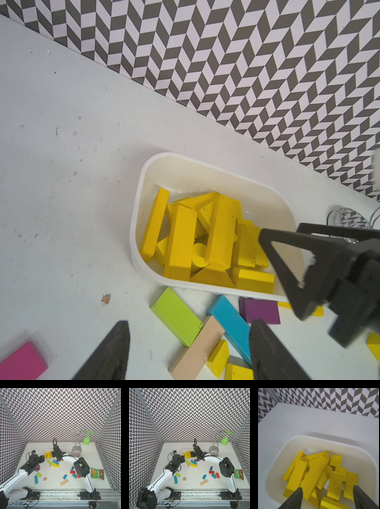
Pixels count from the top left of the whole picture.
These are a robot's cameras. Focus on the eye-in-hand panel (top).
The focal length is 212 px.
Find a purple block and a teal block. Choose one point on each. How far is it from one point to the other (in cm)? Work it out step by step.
Purple block: pixel (260, 310), depth ≈ 30.2 cm
Teal block: pixel (230, 317), depth ≈ 28.1 cm
Offset in the image plane ≈ 4.8 cm
Depth offset = 30.2 - 28.1 = 2.1 cm
Distance = √(offset in the image plane² + depth offset²) = √(4.8² + 2.1²) = 5.2 cm
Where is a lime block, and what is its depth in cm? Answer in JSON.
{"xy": [176, 316], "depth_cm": 25.5}
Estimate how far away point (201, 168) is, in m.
0.31
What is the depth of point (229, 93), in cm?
44.3
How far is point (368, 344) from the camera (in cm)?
36.7
